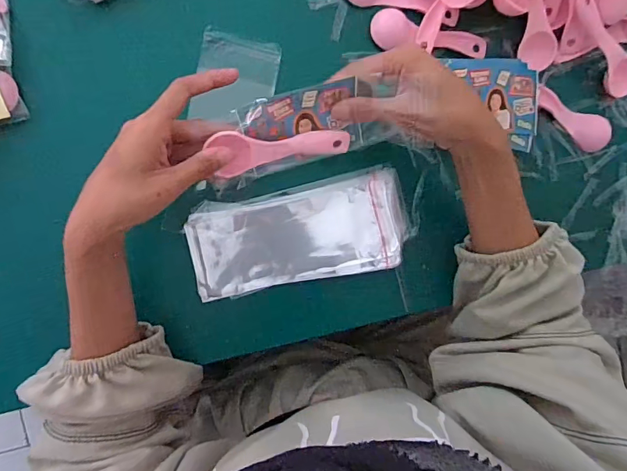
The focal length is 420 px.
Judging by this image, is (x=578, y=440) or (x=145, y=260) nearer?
(x=578, y=440)

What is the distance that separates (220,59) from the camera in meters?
0.373

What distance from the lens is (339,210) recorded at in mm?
400

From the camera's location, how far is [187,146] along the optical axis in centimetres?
29.5

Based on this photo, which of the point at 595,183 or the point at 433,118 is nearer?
the point at 433,118

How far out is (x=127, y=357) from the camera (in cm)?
32.0

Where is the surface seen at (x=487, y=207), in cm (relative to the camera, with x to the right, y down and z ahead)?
(13.9, -2.3, 34.5)

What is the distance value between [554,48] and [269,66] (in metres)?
0.269

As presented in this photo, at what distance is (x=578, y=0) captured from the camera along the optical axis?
0.394 m

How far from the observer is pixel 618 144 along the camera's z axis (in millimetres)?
434

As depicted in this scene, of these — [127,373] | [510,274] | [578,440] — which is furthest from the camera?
[510,274]

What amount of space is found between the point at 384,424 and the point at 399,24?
13.55 inches

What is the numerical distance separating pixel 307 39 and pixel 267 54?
0.040 meters

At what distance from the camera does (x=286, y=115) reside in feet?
1.039

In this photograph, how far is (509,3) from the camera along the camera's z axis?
0.368 m

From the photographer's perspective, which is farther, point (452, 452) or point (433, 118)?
point (433, 118)

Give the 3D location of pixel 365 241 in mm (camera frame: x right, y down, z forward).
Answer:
(48, 5, 395)

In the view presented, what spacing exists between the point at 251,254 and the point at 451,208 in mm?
195

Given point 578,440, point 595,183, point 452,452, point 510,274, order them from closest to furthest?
point 452,452 → point 578,440 → point 510,274 → point 595,183

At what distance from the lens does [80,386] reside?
30.0 centimetres

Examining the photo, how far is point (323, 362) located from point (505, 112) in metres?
0.327

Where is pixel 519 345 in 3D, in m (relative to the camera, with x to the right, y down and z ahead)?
(0.172, 0.093, 0.362)

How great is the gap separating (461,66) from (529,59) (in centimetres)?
7.7
